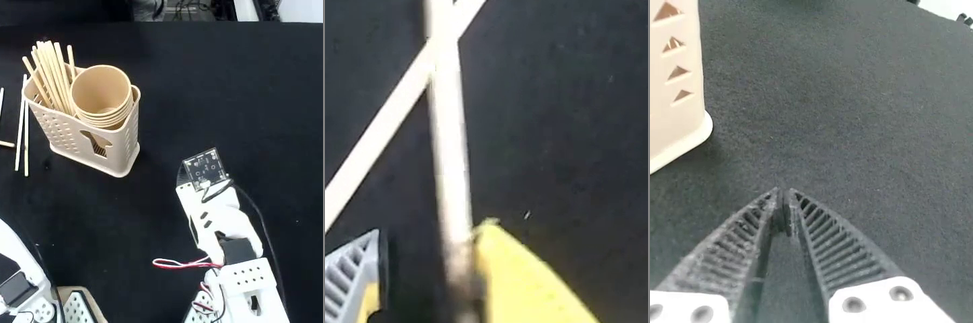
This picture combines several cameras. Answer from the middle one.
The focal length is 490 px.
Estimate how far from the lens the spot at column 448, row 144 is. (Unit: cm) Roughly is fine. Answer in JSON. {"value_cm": 14}
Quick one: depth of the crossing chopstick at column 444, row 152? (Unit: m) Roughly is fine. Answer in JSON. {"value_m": 0.14}
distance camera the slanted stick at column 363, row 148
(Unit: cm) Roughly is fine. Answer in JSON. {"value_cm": 14}
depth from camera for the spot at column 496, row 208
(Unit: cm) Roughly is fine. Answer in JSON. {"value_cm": 14}
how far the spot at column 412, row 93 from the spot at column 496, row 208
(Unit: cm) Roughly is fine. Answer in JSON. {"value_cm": 4}
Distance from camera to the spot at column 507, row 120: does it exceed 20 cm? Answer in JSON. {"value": false}
